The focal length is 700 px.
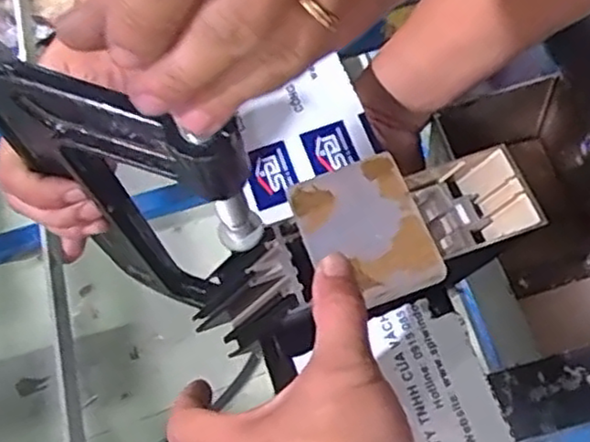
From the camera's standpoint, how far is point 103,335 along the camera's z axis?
134.0cm

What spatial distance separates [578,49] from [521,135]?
0.287 feet

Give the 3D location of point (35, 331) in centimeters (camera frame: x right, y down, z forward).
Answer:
(-51.0, 21.8, 137.5)

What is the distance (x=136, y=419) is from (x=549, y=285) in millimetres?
914

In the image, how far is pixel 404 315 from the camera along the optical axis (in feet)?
1.287

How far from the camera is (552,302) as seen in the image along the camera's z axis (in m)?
0.546

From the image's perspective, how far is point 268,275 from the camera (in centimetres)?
37.5

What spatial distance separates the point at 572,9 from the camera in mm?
437

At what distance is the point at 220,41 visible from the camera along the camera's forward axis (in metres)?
0.190

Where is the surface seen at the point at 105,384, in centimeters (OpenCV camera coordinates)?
(-35.1, 30.3, 129.8)

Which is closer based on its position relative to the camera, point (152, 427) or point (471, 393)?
point (471, 393)

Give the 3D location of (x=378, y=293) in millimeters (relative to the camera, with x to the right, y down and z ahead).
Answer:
(41, 36, 346)

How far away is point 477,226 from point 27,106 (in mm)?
236

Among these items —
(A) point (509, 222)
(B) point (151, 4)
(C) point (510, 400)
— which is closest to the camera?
(B) point (151, 4)

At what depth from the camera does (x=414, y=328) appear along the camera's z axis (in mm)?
390

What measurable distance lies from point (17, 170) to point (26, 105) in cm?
8.4

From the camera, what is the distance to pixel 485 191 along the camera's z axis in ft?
1.287

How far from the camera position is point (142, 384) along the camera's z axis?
1300 mm

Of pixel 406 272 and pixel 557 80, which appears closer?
pixel 406 272

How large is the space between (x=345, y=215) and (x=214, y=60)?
0.179m

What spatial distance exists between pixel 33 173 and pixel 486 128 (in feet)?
1.164

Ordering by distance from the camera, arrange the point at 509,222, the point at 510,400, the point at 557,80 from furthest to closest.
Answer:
1. the point at 557,80
2. the point at 510,400
3. the point at 509,222
